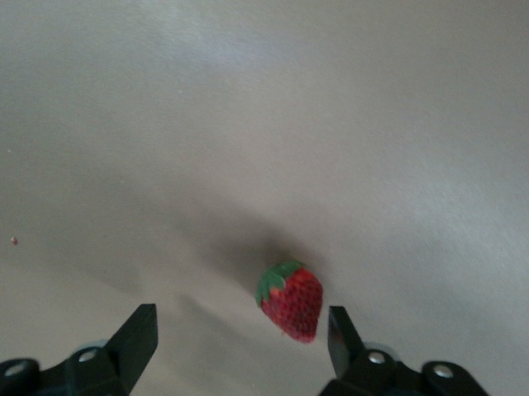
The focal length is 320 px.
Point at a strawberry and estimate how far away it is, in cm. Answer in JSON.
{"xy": [289, 296], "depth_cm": 14.9}
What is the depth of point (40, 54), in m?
0.159
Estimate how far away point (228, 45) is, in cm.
15.5
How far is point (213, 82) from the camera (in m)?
0.158
